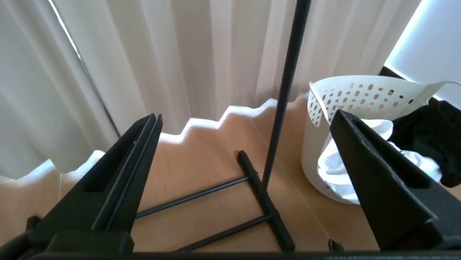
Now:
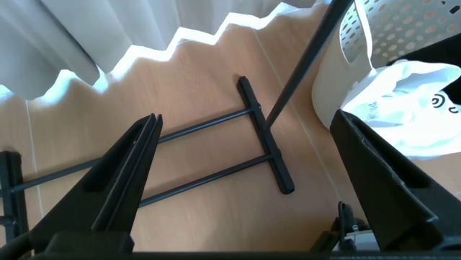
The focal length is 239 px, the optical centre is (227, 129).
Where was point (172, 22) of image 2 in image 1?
[186, 114]
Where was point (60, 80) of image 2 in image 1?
[91, 159]
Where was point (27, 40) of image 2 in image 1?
[78, 125]
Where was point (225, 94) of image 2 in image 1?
[227, 166]
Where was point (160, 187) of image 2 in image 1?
[168, 249]
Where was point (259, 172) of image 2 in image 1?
[260, 233]
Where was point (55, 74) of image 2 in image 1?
[88, 153]
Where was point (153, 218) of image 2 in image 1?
out of view
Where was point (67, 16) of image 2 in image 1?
[112, 107]
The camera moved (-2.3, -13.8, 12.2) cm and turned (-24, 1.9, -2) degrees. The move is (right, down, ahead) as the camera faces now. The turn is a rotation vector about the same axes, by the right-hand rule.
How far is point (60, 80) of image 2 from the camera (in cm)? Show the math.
In image 1: (91, 159)
Lens distortion: small
Corrected for the turn = (91, 159) rotated by (24, -1.9, 2) degrees = (75, 51)
Shift in y = 51 − 80 = -29 px
Pixels from centre = 51 − 129 = -78 px
Depth = (focal length × move down − pixels from centre × move ahead) ÷ shift = (239 × (-13.8) − (-78) × 12.2) ÷ (-29) = (-3298.2 − (-951.6)) ÷ (-29) = -2346.6 ÷ (-29) = 80.9 cm
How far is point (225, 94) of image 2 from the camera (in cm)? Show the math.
In image 1: (227, 166)
Lens distortion: small
Corrected for the turn = (227, 166) rotated by (24, -1.9, 2) degrees = (219, 64)
Shift in y = 64 − 94 = -30 px
Pixels from centre = 64 − 129 = -65 px
Depth = (focal length × move down − pixels from centre × move ahead) ÷ shift = (239 × (-13.8) − (-65) × 12.2) ÷ (-30) = (-3298.2 − (-793)) ÷ (-30) = -2505.2 ÷ (-30) = 83.5 cm
